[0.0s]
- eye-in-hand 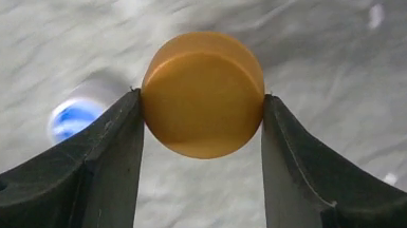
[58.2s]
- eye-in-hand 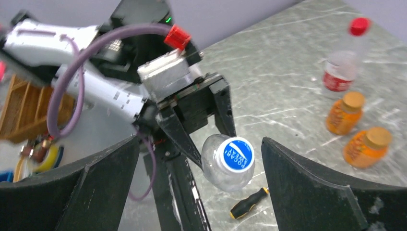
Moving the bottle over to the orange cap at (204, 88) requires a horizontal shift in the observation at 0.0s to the right.
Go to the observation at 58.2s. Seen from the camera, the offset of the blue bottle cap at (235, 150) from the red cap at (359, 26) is 26.2 centimetres left, 19.5 centimetres down and 20.9 centimetres back.
